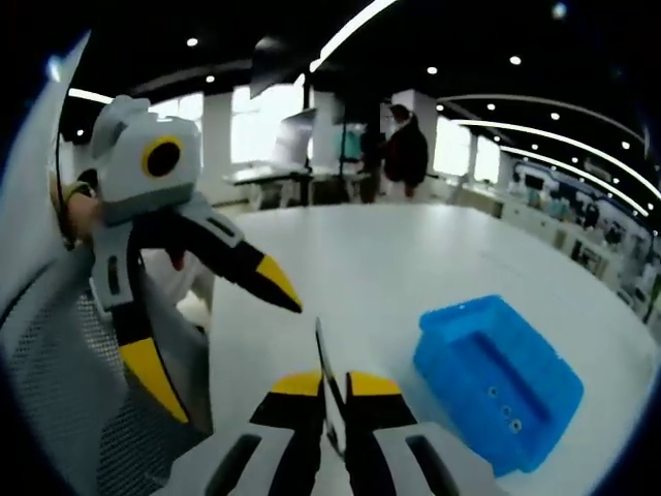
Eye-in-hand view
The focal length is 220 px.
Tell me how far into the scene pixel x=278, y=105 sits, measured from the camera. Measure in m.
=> approx. 3.10 m
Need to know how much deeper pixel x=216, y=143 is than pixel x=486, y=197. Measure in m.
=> approx. 0.65 m
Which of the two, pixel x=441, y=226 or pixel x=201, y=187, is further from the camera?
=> pixel x=201, y=187
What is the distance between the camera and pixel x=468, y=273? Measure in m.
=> approx. 0.36 m
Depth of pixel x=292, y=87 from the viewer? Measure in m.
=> approx. 2.98 m
